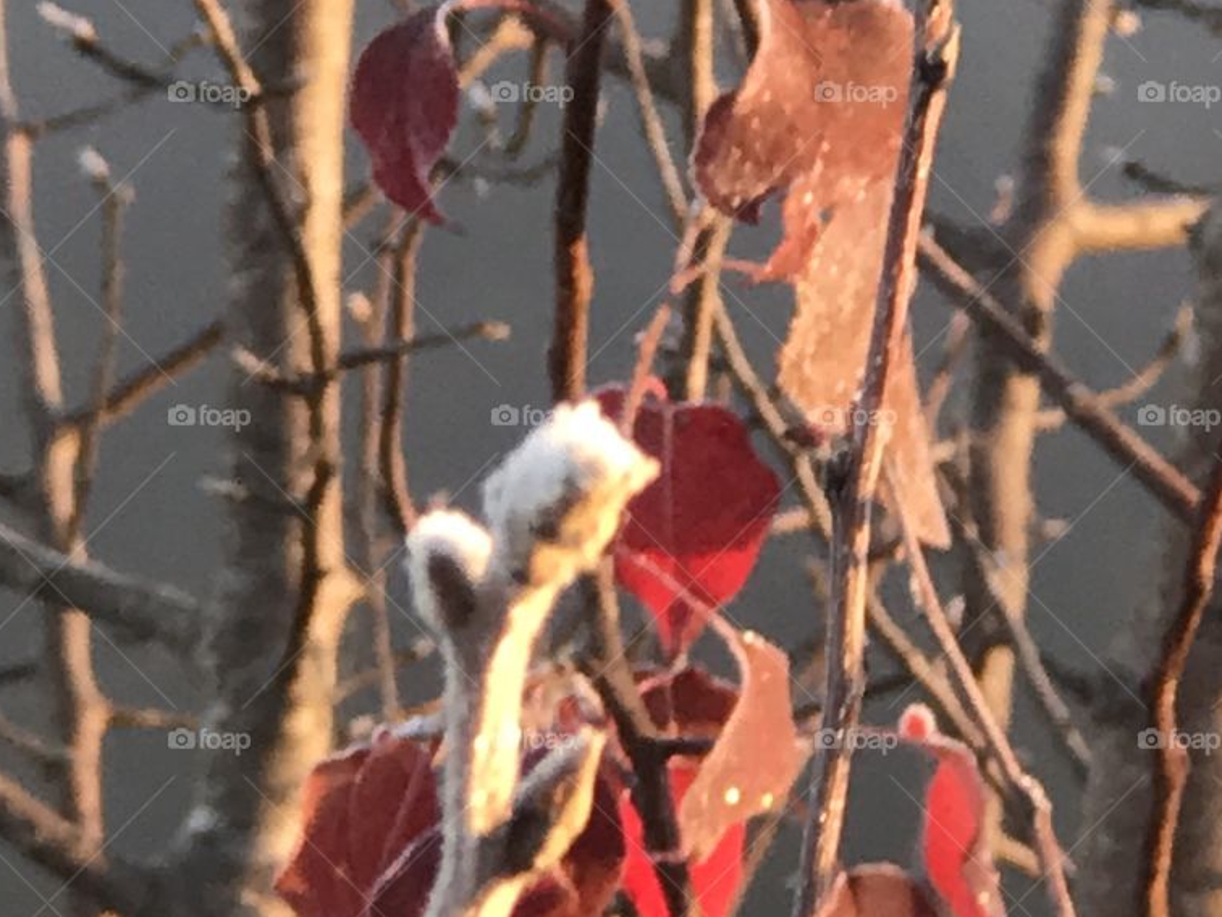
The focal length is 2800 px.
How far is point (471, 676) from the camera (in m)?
0.170
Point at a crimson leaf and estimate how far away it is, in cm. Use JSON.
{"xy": [691, 511], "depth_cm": 28.9}
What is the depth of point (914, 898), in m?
0.300
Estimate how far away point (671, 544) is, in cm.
28.9
